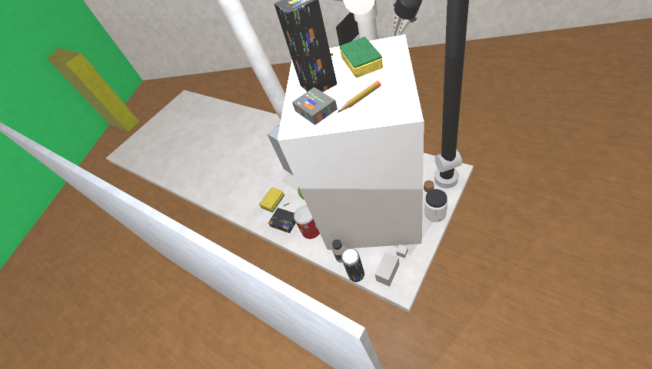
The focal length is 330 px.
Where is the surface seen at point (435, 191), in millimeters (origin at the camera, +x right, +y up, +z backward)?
(355, -21, -1080)

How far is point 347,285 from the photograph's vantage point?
191.3cm

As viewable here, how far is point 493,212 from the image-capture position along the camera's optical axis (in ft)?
6.549

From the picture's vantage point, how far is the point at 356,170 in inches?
31.93

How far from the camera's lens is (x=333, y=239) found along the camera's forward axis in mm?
1088

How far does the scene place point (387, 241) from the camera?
3.551 ft

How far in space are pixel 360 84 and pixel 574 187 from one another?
184.5 centimetres

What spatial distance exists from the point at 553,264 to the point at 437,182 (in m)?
1.052

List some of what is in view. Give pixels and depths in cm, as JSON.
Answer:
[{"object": "marker", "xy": [360, 95], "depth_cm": 75.6}, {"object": "jar", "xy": [435, 205], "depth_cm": 104.9}, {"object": "bottle", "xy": [337, 250], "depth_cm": 105.2}, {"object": "block", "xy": [387, 269], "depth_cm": 100.6}]

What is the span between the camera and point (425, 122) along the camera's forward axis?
2576mm

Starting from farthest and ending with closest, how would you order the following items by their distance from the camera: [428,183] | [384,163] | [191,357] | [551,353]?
1. [191,357]
2. [551,353]
3. [428,183]
4. [384,163]

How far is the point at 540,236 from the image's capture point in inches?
72.85

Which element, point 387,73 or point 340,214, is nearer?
point 387,73

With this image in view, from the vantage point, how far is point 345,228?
1.031 meters

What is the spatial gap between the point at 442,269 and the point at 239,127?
1.333m

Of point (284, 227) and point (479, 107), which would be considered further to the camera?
point (479, 107)

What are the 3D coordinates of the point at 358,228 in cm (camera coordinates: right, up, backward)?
(10.1, -13.6, -102.8)

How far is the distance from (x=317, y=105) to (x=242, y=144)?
3.048 feet
